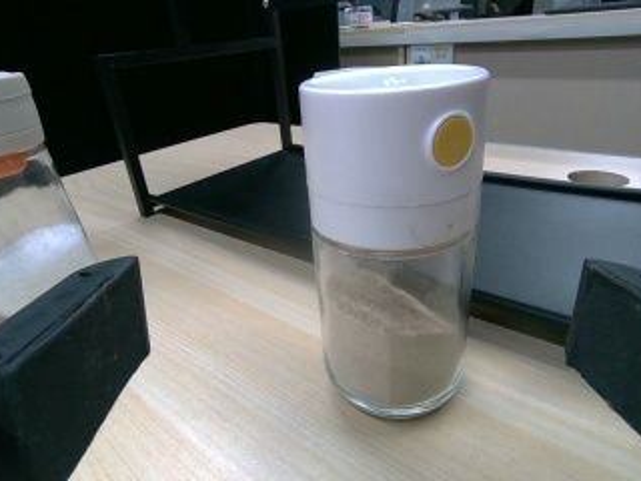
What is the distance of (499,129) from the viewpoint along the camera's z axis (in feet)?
5.27

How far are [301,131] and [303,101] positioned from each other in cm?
58.7

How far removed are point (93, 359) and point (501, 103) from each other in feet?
5.63

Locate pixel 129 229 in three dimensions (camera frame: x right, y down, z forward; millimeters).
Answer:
(-178, -10, 401)

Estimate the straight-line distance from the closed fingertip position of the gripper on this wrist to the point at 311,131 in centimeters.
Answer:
5.3

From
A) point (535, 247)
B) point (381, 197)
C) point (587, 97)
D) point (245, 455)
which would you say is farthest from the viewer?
point (587, 97)

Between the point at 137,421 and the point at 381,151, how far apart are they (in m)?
0.16

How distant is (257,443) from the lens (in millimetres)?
179

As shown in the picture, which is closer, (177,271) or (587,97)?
(177,271)

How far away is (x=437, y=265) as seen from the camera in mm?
153

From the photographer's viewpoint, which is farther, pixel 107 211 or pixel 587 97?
pixel 587 97

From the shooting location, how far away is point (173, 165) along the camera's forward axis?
0.59 meters

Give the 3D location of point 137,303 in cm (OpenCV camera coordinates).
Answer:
(-3.7, 1.3, 8.7)

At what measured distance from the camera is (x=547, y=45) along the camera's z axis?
141.0 cm

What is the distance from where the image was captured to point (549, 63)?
4.693 feet

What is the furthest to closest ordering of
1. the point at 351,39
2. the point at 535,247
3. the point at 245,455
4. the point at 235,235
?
1. the point at 351,39
2. the point at 235,235
3. the point at 535,247
4. the point at 245,455

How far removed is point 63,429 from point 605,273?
96 mm

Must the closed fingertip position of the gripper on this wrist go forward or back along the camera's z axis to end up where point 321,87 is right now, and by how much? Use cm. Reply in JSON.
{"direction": "forward", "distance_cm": 2.5}

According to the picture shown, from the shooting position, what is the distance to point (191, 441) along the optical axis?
0.599ft

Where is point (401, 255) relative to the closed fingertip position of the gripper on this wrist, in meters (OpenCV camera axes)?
(0.020, -0.001, 0.036)

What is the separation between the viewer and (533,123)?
1539 millimetres

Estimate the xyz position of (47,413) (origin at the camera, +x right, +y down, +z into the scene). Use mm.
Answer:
(-39, 25, 61)

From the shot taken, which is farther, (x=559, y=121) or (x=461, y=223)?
(x=559, y=121)

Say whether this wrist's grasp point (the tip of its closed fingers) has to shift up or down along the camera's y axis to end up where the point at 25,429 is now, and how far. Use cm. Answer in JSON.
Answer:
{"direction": "down", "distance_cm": 1.9}

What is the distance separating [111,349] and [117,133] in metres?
0.36

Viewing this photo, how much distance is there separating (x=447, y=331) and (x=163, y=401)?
134mm

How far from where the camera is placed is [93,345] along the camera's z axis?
0.07 m
